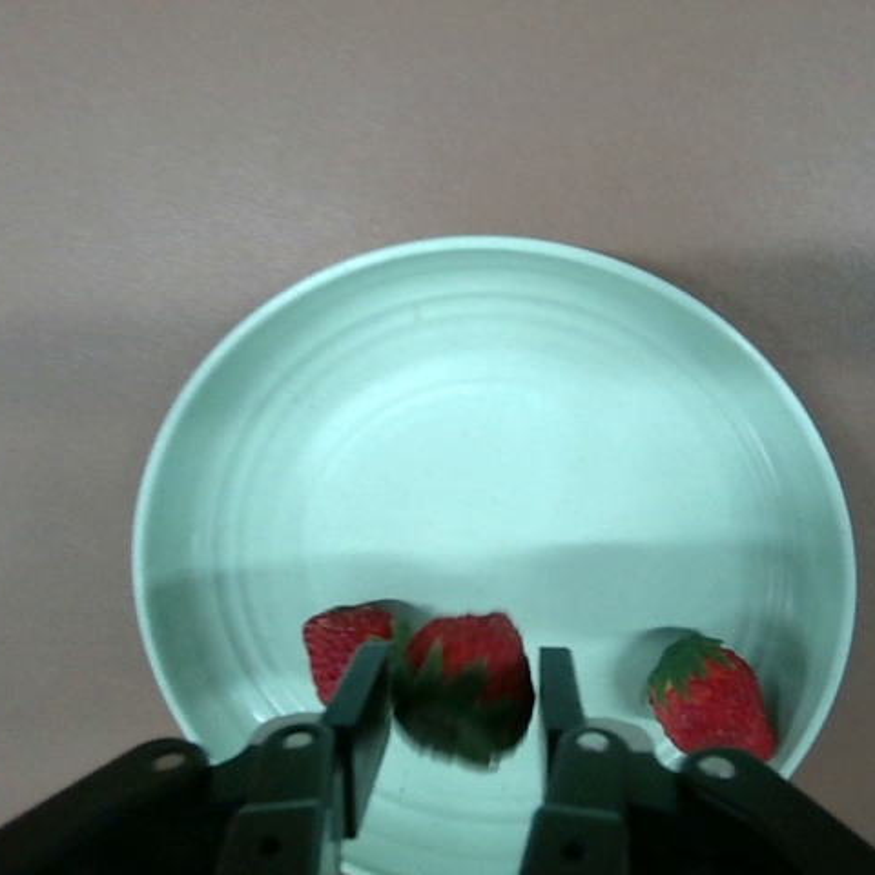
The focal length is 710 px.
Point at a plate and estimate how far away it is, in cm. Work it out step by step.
Position in the image: (514, 427)
Edges: (140, 492), (845, 510)
Size in the image = √((845 − 140)² + (510 − 492)²) = 705 px
True size ≈ 18.8 cm
Distance = focal length × true size / size in the image = 710 × 18.8 / 705 = 18.9 cm
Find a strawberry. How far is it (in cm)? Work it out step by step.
Position in the image: (702, 688)
Edges: (656, 718), (759, 687)
Size in the image = √((759 − 656)² + (718 − 687)²) = 108 px
True size ≈ 2.9 cm
Distance = focal length × true size / size in the image = 710 × 2.9 / 108 = 19.1 cm
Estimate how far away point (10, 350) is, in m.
0.216
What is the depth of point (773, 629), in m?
0.203
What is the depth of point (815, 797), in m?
0.229
